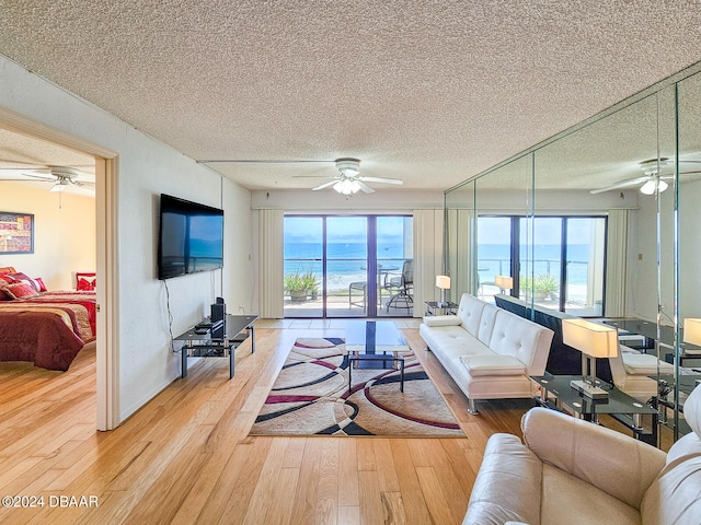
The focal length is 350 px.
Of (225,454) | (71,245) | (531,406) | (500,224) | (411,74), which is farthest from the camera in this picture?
(71,245)

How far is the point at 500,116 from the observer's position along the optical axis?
2.63 meters

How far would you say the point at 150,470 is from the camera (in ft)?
7.17

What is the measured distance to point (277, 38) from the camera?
161 centimetres

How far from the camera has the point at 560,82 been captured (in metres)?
2.04

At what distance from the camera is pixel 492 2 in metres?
1.36

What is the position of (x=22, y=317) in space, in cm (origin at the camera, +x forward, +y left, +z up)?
(392, 365, -62)

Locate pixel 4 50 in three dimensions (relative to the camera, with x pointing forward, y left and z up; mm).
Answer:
(1728, 1695, 1039)

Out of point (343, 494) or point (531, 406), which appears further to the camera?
point (531, 406)

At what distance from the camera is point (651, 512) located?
4.17 ft

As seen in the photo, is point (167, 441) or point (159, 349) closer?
point (167, 441)

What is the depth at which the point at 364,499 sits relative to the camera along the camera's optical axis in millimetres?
1956

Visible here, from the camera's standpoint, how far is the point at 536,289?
12.0 ft

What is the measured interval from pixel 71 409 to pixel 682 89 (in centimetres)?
493

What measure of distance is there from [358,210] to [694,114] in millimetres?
4789

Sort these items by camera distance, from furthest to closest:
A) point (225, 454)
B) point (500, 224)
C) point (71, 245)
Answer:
point (71, 245), point (500, 224), point (225, 454)

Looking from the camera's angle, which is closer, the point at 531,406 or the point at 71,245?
the point at 531,406

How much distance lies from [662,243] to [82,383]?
199 inches

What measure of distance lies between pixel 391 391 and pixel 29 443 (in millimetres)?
2796

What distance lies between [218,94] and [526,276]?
135 inches

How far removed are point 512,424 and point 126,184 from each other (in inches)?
143

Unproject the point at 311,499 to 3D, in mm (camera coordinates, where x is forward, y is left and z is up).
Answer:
(1955, 216, -1316)

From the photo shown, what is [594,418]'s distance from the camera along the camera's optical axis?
2.21 metres
